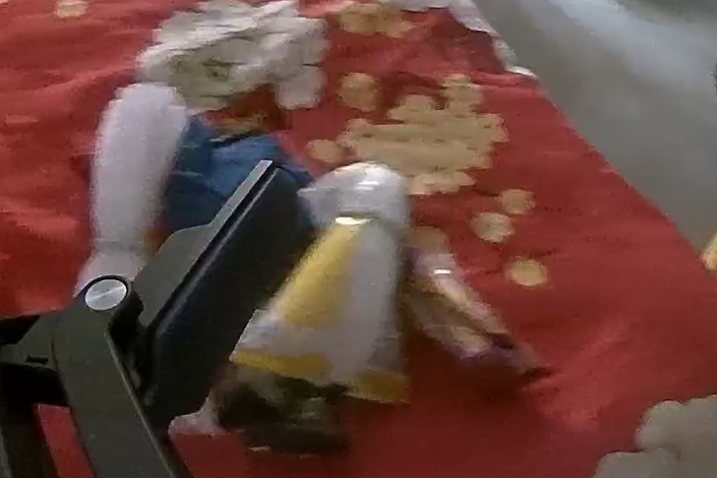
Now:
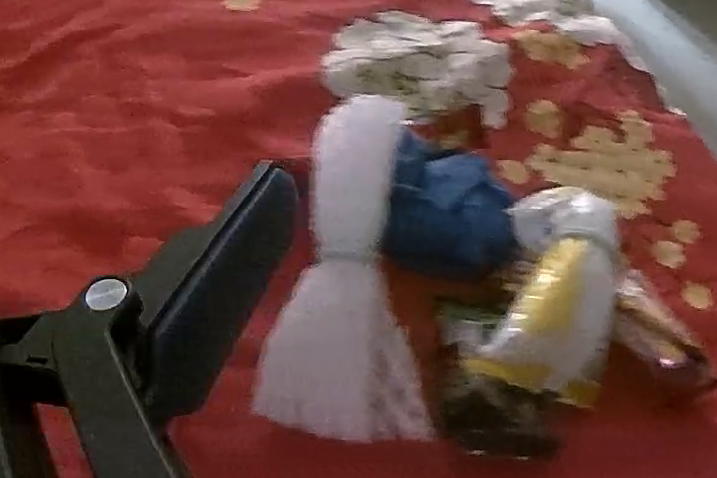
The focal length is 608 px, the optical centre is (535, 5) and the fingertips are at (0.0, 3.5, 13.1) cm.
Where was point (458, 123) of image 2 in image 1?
[253, 105]
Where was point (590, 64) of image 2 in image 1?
[415, 30]
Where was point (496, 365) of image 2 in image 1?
[263, 357]
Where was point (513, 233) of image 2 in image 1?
[307, 215]
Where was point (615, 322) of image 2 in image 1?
[405, 306]
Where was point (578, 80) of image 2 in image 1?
[400, 47]
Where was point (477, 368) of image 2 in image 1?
[244, 360]
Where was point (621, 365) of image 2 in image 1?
[425, 354]
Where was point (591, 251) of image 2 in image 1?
[367, 231]
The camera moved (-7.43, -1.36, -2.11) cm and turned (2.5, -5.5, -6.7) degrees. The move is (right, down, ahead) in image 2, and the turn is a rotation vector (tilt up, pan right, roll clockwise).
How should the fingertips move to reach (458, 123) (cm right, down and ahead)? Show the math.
In image 1: (253, 105)
Lens distortion: too large to triangulate
Estimated depth ~ 29.0 cm
Right of the camera ~ -3.8 cm
Down from the camera ~ 5.8 cm
From the fingertips = (right, down, depth) - fingertips = (-3.8, 5.8, 29.0) - (0.0, 3.5, 13.1) = (-3.8, 2.3, 15.9) cm
Between the fingers? no
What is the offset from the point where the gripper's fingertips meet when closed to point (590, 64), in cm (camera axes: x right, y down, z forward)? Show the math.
In image 1: (415, 30)
Lens distortion: small
Corrected for the turn = (415, 30) rotated by (-2.5, 5.5, 6.7) degrees = (471, 45)
Parallax in x = 471 - 590 = -119 px
Pixels from centre = 471 - 535 = -64 px
Depth = (focal length * move right - pixels from centre * move ahead) / parallax = (608 * (-7.43) - (-64) * (-2.11)) / (-119) = (-4517.44 - 135.04) / (-119) = -4652.48 / (-119) = 39.1 cm
Right of the camera = (x - centre x) * depth / focal length = (590 - 535) * 39.1 / 608 = 3.5 cm
Down from the camera = (y - centre y) * depth / focal length = (64 - 5) * 39.1 / 608 = 3.8 cm
From the fingertips = (right, down, depth) - fingertips = (3.5, 3.8, 39.1) - (0.0, 3.5, 13.1) = (3.5, 0.3, 26.0) cm
Between the fingers? no
